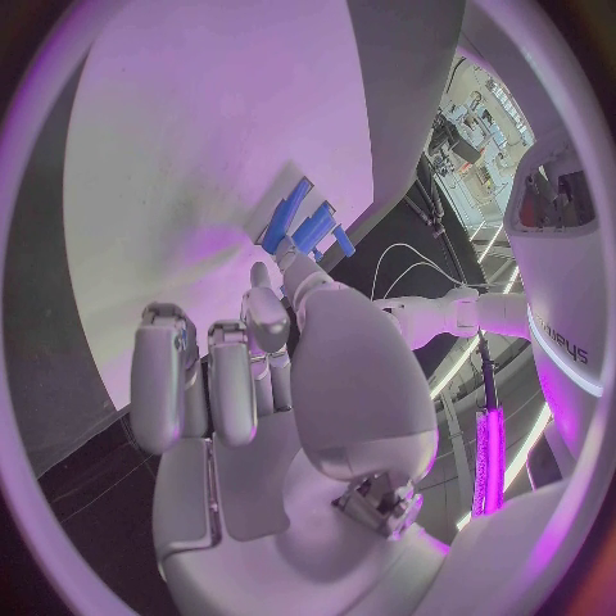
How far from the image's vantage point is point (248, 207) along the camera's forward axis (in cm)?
10.0

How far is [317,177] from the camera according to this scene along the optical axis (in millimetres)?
125

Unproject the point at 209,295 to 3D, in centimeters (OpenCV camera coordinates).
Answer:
(-8.5, -0.8, 14.7)

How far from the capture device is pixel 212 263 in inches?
4.59

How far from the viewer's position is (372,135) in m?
0.123

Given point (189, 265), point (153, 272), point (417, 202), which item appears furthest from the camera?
point (417, 202)

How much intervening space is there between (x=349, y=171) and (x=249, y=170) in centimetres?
11.6

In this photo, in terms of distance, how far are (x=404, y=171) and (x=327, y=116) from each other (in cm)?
32.8

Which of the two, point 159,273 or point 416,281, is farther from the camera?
point 416,281

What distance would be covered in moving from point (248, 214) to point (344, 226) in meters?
0.230

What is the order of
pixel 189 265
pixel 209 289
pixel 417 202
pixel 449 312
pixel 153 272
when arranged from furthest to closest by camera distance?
pixel 417 202 > pixel 449 312 > pixel 209 289 > pixel 189 265 > pixel 153 272

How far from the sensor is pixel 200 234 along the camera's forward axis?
87mm

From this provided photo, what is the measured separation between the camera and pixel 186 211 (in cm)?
6.9

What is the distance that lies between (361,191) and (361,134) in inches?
4.44

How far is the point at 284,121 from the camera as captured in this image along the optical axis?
0.067m

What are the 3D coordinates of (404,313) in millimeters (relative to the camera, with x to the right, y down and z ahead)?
(243, 12, 368)

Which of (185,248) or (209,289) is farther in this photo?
(209,289)

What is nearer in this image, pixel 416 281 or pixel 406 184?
pixel 406 184

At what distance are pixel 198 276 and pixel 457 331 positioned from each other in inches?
22.76

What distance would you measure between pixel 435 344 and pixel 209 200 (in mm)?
1280

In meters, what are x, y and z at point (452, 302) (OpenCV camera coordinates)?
(0.411, -0.011, 0.370)

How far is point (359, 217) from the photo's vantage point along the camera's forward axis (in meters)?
0.333

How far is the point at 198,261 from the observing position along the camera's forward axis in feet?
0.335
